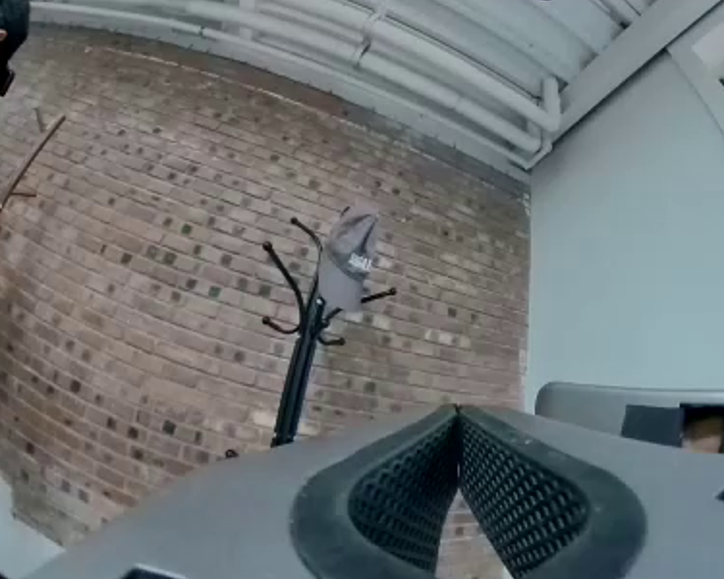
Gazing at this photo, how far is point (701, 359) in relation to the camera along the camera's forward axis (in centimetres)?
48.1

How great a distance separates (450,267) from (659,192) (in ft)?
3.155

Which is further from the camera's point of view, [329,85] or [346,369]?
[329,85]

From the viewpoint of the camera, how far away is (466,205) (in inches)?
54.74

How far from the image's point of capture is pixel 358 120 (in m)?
1.381

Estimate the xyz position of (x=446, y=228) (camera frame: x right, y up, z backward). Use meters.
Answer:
(0.394, 0.290, -1.320)

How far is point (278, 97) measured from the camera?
1310 millimetres

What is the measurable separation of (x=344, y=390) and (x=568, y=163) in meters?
1.609

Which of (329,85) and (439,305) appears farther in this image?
(329,85)

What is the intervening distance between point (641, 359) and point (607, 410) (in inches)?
41.87

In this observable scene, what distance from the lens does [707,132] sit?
493 millimetres

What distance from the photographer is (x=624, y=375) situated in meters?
0.737

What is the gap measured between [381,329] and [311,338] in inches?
15.87

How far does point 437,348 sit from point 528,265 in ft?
2.381

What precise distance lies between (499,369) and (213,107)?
1.773m

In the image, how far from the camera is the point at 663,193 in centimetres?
68.9

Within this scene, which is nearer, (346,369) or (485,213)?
(346,369)

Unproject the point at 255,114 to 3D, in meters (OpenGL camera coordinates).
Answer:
(-0.531, 0.785, -1.255)

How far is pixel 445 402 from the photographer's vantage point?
1095 mm

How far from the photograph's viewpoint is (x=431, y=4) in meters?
1.060

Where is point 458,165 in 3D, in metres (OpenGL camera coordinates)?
(0.508, 0.697, -1.463)
